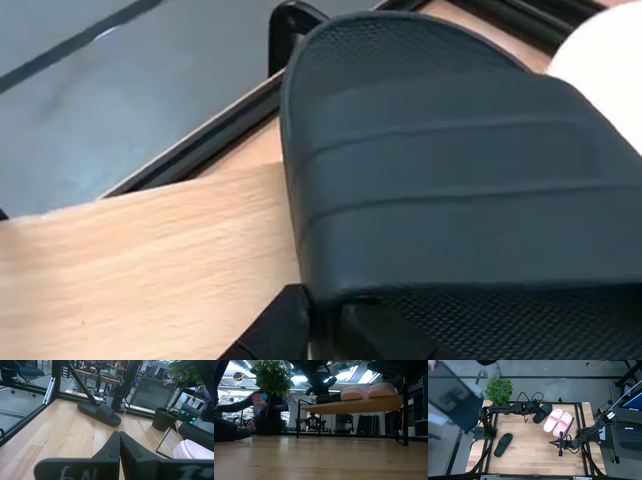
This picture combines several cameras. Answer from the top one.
- Robot, how far up or down in your own frame do you need to shift to line up with the black slide located at column 482, row 174? A rough figure will do.
- Up 1 inch
- Operator check: the black slide located at column 482, row 174 left or right of TCP?
- Right
